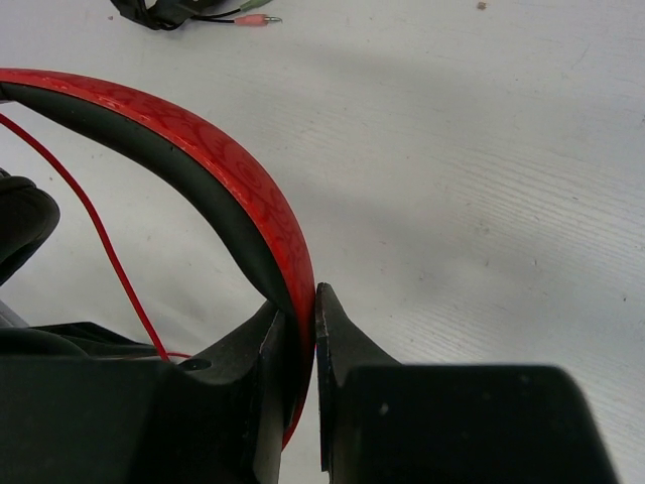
Depth-wise, the pinkish plug located at (258,18) exceeds the headphones located at (202,151) by 25.2 cm.
The image puts the surface at (594,162) at a depth of 24.7 cm.
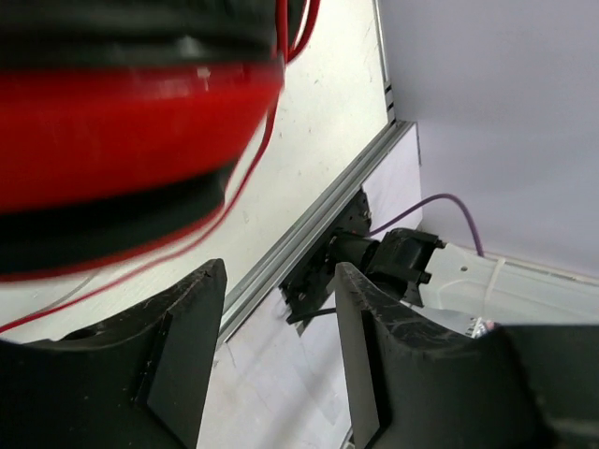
Depth-wise, the surface at (467,90) exceeds the blurred earcup located at (123,123) by 51.1 cm.
The image puts the surface at (202,395) at a depth of 11.7 cm.
